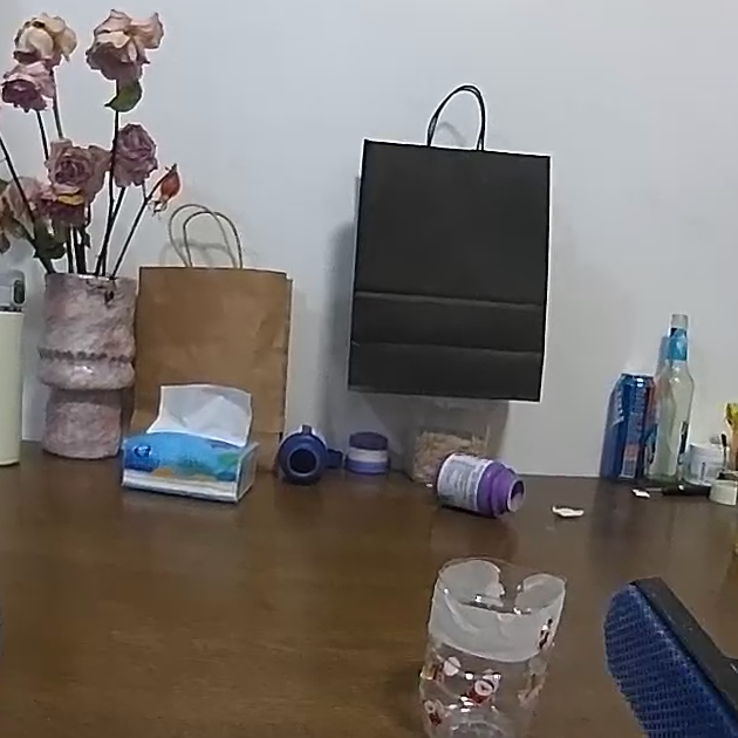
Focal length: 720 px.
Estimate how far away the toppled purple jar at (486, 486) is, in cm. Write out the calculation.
Physical span ≈ 9.8 cm
Edge pixels: (437, 475), (521, 495)
Span in the image = √((521 - 437)² + (495 - 475)²) = 86 px
Depth = focal length · physical span / span in the image = 720 · 9.8 / 86 = 82.0 cm
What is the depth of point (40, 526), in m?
0.612
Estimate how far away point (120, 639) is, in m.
0.419
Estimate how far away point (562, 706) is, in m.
0.370
